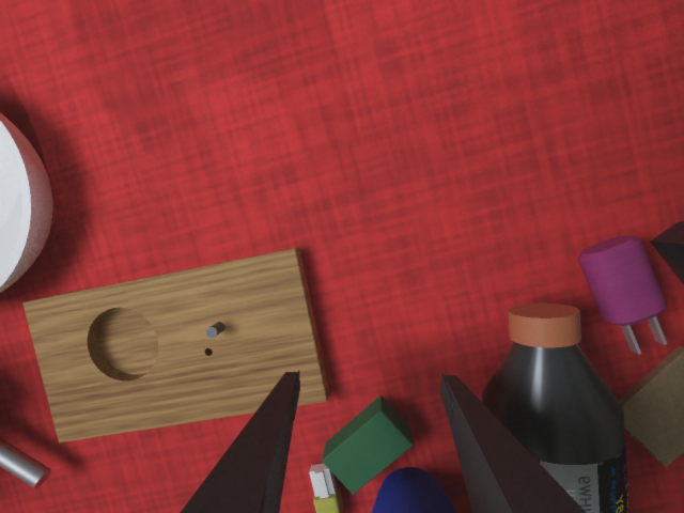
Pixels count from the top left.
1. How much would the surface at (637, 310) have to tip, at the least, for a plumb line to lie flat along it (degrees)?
about 86 degrees
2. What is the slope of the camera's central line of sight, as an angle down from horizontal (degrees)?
about 83 degrees
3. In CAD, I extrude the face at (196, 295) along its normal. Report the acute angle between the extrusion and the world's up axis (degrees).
about 0 degrees
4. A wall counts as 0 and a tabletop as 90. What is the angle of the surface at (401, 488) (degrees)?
about 9 degrees
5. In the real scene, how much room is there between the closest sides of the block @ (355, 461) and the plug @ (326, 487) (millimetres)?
about 5 millimetres
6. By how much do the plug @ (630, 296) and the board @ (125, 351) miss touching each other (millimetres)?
about 141 millimetres
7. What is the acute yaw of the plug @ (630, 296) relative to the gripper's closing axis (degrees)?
about 65 degrees
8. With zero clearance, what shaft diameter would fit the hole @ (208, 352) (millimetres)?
about 4 millimetres
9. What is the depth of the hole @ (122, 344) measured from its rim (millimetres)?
about 10 millimetres
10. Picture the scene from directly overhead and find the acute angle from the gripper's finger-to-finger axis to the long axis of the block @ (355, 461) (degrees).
about 44 degrees
